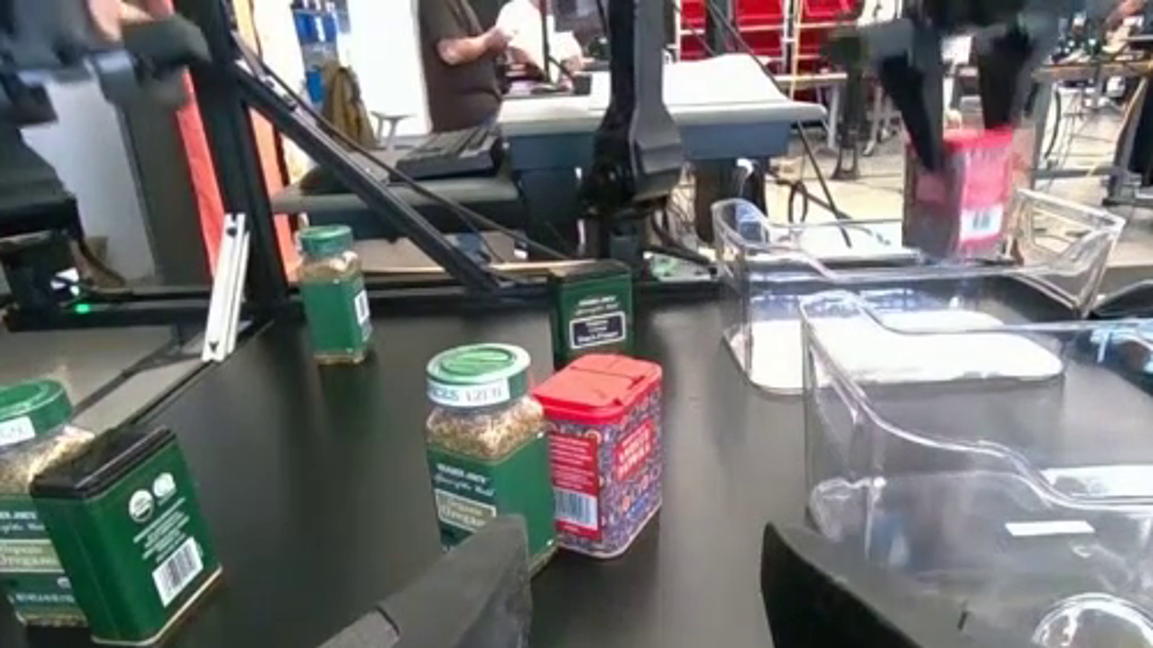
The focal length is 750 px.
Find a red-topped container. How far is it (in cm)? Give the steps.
Location: (598, 395)
Endpoints: (596, 355), (602, 556)
Size in the image = sqrt((602 - 596)**2 + (556 - 355)**2) = 201 px
Actual size ~ 10.3 cm
Distance from the camera = focal length * actual size / size in the image = 750 * 10.3 / 201 = 38.4 cm
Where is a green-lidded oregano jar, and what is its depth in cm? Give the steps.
Location: (330, 275)
Endpoints: (321, 227), (346, 363)
Size in the image = sqrt((346 - 321)**2 + (363 - 227)**2) = 138 px
Actual size ~ 12.1 cm
Distance from the camera = focal length * actual size / size in the image = 750 * 12.1 / 138 = 65.8 cm
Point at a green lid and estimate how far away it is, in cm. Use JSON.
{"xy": [12, 413], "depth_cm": 31.0}
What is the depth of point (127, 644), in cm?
34.0
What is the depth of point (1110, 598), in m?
0.331
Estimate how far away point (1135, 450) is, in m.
0.462
